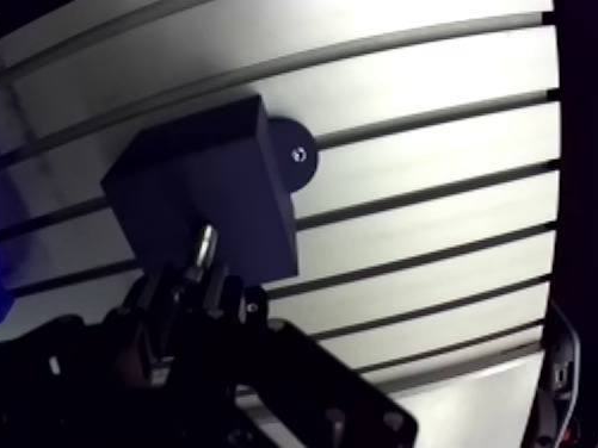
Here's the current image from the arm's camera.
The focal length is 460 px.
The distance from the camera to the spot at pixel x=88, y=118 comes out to 252 mm.
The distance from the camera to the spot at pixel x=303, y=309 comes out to 327 mm.
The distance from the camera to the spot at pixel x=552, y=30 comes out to 230 mm.
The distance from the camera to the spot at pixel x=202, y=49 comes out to 230 mm.
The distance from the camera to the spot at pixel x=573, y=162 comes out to 1308 mm.
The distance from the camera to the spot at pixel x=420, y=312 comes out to 340 mm.
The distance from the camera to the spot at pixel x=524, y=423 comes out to 415 mm.
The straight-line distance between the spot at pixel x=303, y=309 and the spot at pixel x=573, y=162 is 1363 mm.
